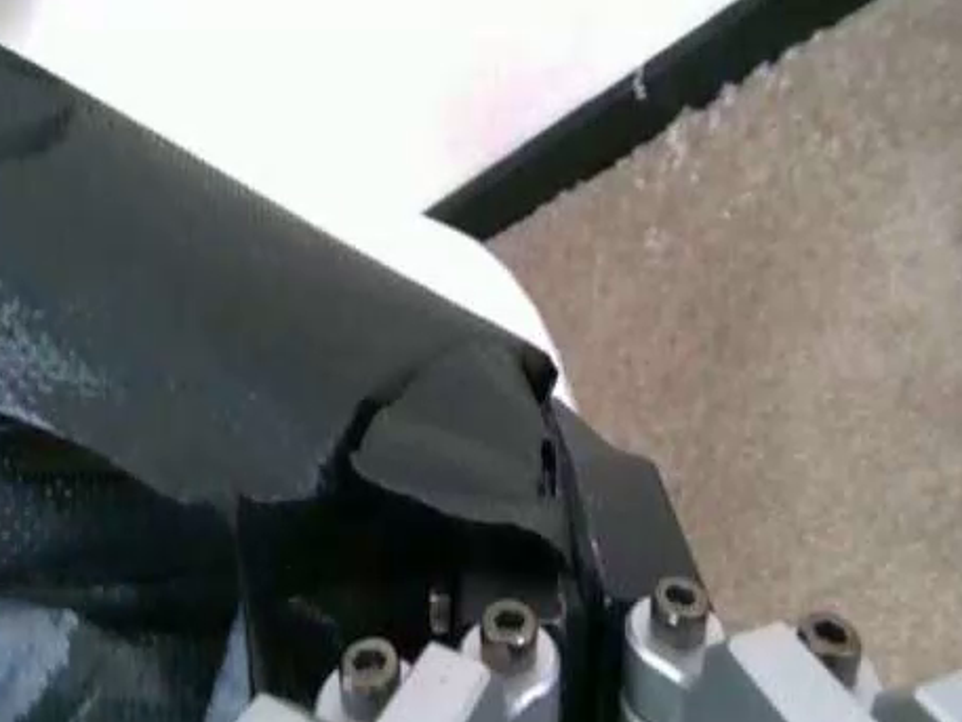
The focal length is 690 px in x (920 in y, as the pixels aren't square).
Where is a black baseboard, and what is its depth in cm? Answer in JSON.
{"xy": [622, 116], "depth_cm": 50.3}
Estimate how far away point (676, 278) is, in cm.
48.8
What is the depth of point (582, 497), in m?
0.113
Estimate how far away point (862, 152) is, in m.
0.430
